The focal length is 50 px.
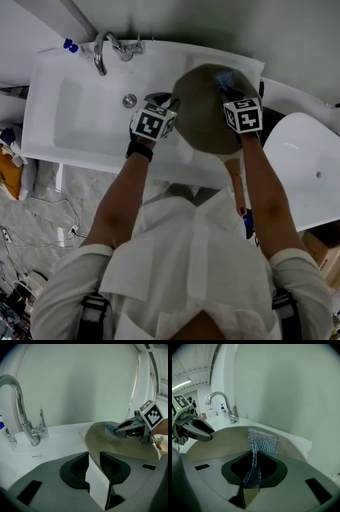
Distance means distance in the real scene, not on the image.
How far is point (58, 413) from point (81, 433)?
0.22 metres

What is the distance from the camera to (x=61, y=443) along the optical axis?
0.22m

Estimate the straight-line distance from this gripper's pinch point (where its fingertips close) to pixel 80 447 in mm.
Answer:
121

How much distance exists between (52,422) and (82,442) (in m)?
0.27

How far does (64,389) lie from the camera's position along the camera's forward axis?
27.1 centimetres

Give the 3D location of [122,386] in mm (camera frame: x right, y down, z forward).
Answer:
(401, -464, 338)

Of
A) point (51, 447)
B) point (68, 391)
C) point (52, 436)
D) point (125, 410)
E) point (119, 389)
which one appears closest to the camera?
point (51, 447)

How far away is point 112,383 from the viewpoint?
0.31 metres

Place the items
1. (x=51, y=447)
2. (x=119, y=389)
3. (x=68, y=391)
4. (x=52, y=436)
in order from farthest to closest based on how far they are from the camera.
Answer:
1. (x=119, y=389)
2. (x=68, y=391)
3. (x=52, y=436)
4. (x=51, y=447)

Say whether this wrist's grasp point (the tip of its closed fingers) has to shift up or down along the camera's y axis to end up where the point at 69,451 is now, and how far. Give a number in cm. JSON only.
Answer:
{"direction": "down", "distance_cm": 4.3}

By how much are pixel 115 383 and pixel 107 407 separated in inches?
10.21

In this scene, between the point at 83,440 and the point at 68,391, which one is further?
the point at 68,391

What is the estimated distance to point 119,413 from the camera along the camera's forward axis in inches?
19.25

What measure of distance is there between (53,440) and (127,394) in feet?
2.77

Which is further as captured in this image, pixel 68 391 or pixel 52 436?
pixel 68 391

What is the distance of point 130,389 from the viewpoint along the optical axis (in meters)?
0.37

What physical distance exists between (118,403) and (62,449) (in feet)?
2.03

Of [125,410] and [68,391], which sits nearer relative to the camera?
[68,391]

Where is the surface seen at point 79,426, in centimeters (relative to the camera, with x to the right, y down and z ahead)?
(-2.7, -1.0, 27.9)

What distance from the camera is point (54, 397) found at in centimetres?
27.6

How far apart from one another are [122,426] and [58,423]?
410 mm

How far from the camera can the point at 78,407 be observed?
14.13 inches

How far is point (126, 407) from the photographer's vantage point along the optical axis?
0.49 metres

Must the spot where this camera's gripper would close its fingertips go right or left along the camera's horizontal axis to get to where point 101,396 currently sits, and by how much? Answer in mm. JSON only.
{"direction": "right", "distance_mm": 111}

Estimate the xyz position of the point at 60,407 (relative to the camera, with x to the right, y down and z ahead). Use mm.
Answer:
(-166, -137, 321)

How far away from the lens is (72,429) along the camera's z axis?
27.4 cm

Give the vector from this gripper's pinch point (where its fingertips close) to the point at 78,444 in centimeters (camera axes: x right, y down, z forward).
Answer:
(-5.5, 2.2, 11.8)
